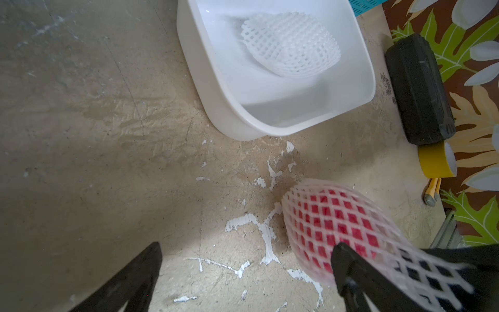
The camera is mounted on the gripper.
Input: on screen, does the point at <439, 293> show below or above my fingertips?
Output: The point at <439, 293> appears below the fingertips in the frame.
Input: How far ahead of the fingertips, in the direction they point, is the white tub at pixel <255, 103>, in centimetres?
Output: Still 14.6 cm.
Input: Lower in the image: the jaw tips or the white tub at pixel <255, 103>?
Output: In the image, the jaw tips appear lower than the white tub at pixel <255, 103>.
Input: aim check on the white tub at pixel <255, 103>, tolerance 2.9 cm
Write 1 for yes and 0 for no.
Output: 0
